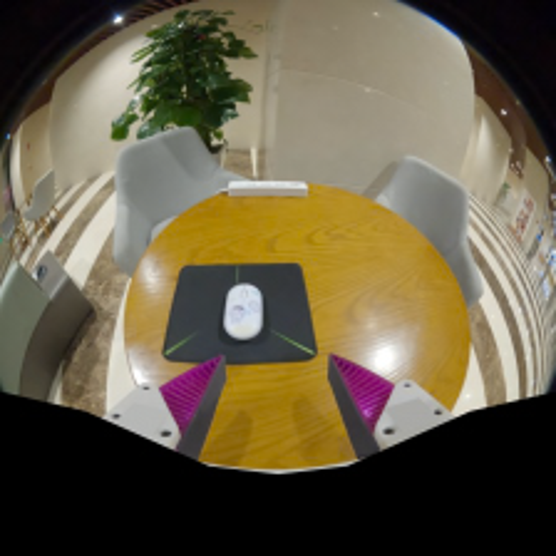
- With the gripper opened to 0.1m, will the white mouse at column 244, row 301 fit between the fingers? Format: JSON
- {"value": true}
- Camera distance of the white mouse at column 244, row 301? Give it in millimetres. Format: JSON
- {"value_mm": 348}
